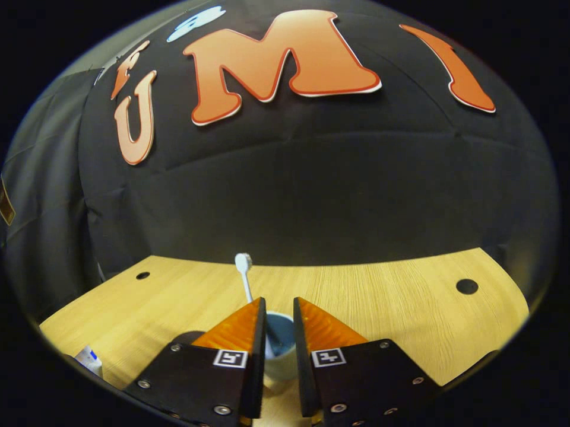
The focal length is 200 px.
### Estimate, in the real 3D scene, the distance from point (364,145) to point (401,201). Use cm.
approx 13.8 cm

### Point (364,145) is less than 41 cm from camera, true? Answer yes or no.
Yes.

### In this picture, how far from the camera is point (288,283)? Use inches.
Approximately 14.7 in.

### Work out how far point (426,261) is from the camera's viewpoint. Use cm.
It's about 32.9 cm away.

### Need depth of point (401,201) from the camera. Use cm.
Maybe 31.5 cm.

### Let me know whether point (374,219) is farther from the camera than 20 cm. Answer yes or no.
Yes.

